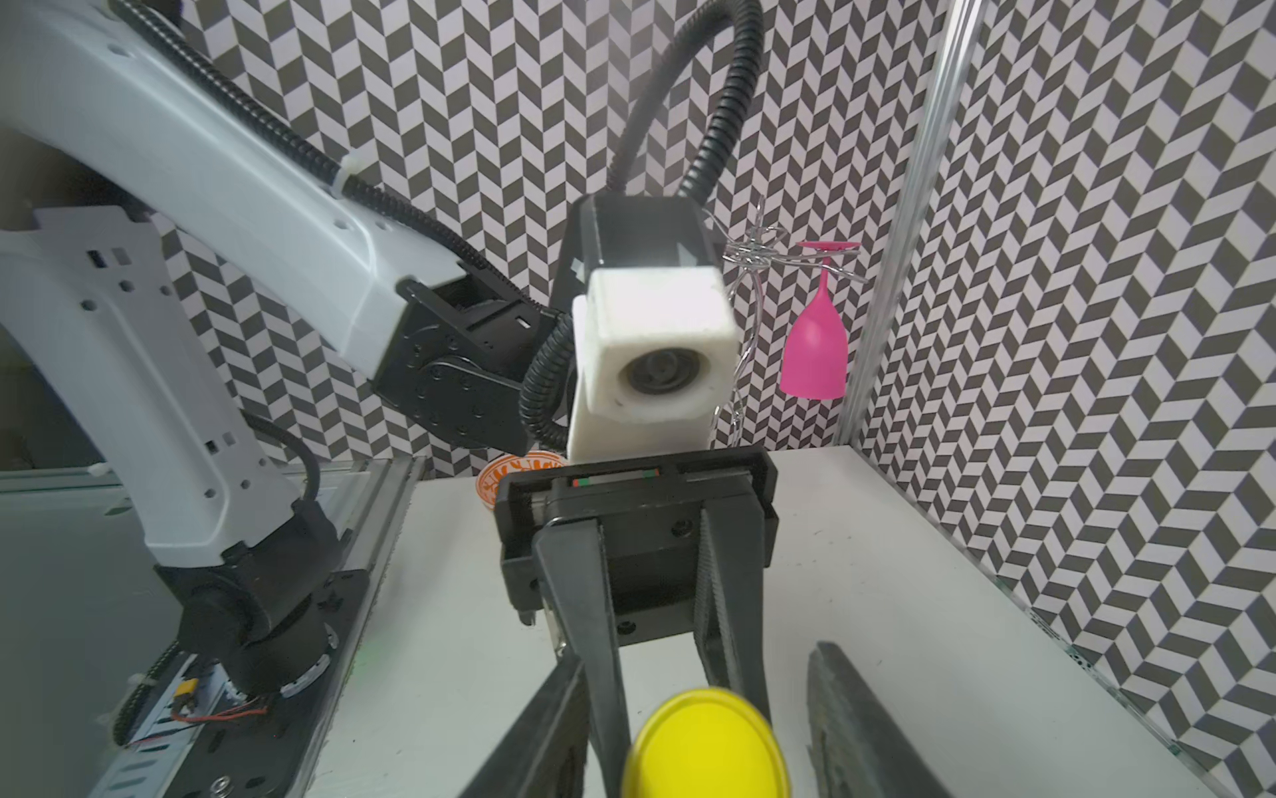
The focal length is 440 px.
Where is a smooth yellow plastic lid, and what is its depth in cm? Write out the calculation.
Location: (706, 752)
Edge pixels: (635, 743), (776, 743)
Apparent span = 776 - 635 = 141 px
True span ≈ 2.9 cm
Depth = focal length * true span / apparent span = 440 * 2.9 / 141 = 9.0 cm
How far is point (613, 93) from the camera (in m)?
0.53
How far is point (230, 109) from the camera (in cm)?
19.5
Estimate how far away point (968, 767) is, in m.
0.39
